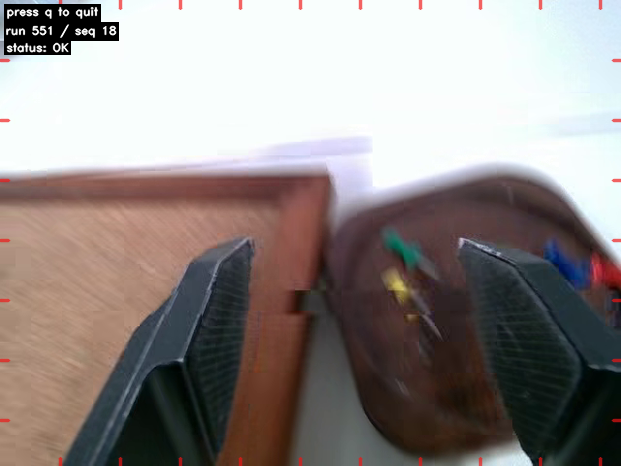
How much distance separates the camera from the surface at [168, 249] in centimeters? 16.0
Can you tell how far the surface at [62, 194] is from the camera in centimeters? 19.2
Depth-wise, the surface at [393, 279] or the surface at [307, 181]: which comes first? surface at [393, 279]
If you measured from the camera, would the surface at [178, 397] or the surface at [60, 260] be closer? surface at [178, 397]
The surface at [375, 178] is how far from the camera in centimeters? 16.4
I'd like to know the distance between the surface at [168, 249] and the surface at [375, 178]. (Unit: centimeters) 9.3
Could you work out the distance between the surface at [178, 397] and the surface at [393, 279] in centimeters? 8.6
